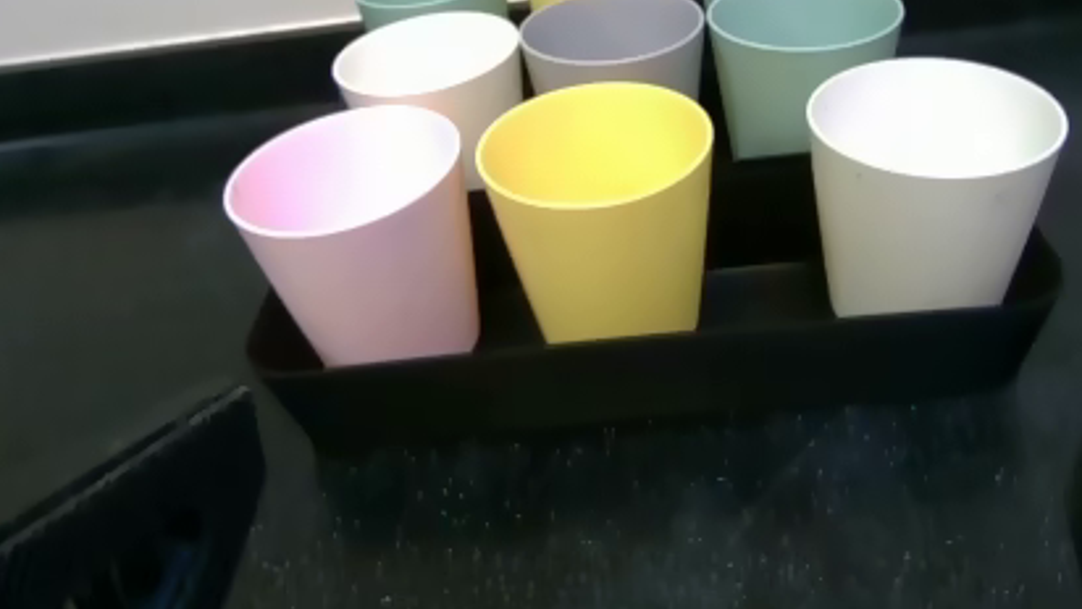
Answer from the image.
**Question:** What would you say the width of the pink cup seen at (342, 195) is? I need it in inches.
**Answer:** approx. 2.7 in

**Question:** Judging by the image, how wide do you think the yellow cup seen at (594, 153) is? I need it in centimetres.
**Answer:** approx. 6.4 cm

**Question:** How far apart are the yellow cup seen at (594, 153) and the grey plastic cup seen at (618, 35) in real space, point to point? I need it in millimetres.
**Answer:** approx. 90 mm

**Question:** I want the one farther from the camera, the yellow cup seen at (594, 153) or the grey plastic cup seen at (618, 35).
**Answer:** the grey plastic cup

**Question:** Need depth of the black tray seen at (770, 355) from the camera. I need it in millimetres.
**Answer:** approx. 271 mm

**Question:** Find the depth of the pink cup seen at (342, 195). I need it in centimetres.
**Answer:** approx. 29.8 cm

